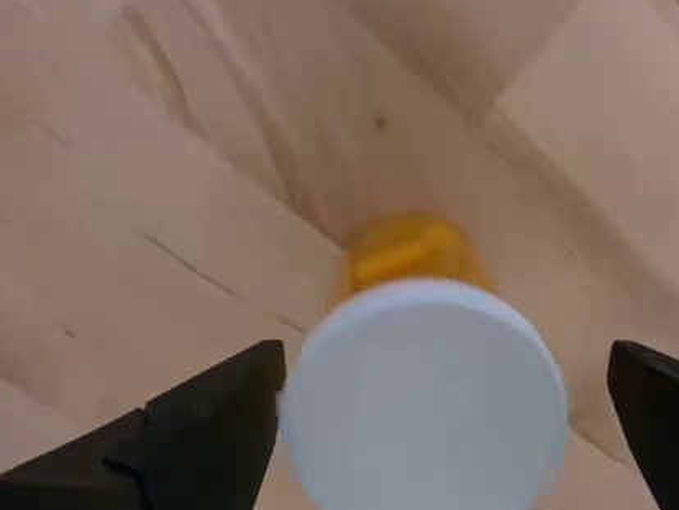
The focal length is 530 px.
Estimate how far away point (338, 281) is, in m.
0.141
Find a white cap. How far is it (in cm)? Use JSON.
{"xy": [423, 410], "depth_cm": 7.7}
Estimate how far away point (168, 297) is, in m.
0.142
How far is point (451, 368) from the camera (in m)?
0.076
